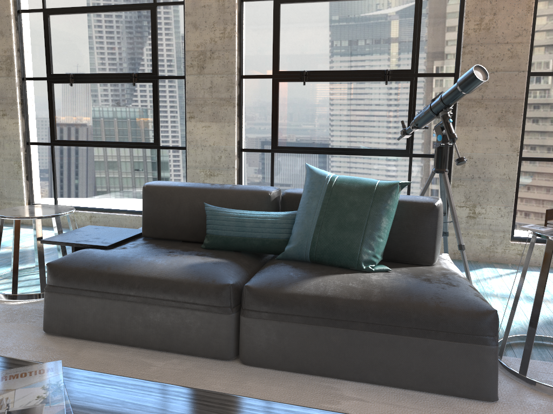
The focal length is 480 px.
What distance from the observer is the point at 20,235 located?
4.34 m

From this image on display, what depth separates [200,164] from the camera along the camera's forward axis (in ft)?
14.0

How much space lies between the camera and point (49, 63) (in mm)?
4561

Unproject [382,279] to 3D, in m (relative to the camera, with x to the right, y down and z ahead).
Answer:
(0.44, 0.31, 2.02)

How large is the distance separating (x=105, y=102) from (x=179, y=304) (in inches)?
118

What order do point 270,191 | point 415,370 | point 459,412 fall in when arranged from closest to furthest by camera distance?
point 459,412 → point 415,370 → point 270,191

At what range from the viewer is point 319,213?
2.23 metres

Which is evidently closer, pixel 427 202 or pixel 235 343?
pixel 235 343

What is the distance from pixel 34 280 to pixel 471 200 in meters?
3.19

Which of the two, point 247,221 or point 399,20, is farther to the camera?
point 399,20

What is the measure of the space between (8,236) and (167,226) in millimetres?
2421

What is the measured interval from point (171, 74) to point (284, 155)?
1.26m

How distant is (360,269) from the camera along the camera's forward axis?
211cm

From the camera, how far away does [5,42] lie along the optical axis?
15.0ft

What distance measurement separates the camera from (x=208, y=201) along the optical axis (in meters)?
2.62

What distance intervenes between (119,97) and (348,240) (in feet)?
10.3

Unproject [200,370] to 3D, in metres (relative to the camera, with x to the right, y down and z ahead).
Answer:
(-0.32, 0.68, 2.00)

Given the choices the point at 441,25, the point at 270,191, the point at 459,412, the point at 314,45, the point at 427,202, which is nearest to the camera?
the point at 459,412

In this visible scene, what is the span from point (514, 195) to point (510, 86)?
0.82 meters

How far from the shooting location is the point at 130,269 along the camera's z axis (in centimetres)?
221

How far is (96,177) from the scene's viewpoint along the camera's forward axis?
4632 millimetres

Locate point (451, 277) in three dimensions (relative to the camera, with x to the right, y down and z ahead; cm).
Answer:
(77, 31, 210)

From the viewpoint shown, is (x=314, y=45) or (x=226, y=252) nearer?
(x=226, y=252)
